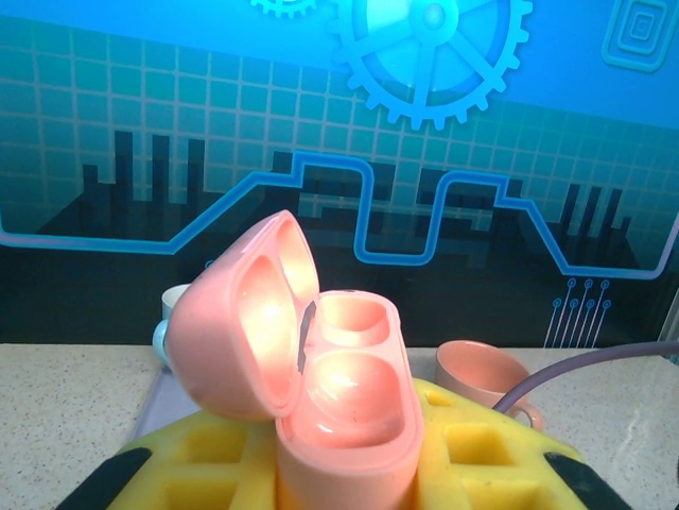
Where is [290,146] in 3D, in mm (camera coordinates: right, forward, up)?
(-66, 556, 145)

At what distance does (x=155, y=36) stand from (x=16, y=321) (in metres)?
0.412

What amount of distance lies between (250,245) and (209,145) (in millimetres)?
510

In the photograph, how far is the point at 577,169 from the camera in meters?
0.662

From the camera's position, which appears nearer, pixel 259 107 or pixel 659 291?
pixel 259 107

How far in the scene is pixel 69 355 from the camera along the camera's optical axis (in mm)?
542

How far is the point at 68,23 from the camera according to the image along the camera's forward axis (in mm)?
462

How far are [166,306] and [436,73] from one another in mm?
469

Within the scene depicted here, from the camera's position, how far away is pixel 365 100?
559 millimetres

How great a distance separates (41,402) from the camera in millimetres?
456

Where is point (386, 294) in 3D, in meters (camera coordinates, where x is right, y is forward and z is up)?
(0.075, 0.655, -0.064)

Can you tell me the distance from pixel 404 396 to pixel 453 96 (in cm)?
59.3

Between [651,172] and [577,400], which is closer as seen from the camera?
[577,400]

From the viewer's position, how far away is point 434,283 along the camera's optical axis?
0.668m

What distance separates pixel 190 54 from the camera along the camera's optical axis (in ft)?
1.632

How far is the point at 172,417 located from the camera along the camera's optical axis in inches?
17.84

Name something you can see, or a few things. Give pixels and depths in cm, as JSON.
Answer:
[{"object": "backdrop", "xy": [106, 107], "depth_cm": 49.5}, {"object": "charging case", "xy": [345, 424], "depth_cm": 6.1}]

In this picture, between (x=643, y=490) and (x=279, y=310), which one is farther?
(x=643, y=490)
